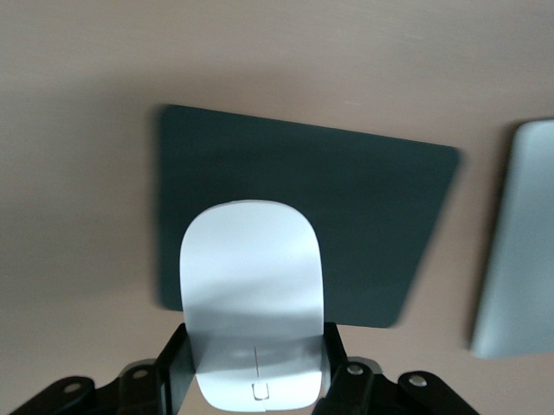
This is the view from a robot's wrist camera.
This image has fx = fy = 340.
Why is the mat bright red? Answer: It isn't red; it's dark green.
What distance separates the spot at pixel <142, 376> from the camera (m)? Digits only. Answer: 0.11
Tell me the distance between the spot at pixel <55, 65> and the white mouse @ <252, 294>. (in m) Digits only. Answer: 0.18
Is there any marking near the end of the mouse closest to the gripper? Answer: Yes, there is a thin straight line and a small squarish outline there.
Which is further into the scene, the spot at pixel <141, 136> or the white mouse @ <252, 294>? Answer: spot at pixel <141, 136>
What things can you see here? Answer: A white computer mouse, a dark green mat, part of a silvery flat object with a rounded corner, and black gripper fingers on a beige surface.
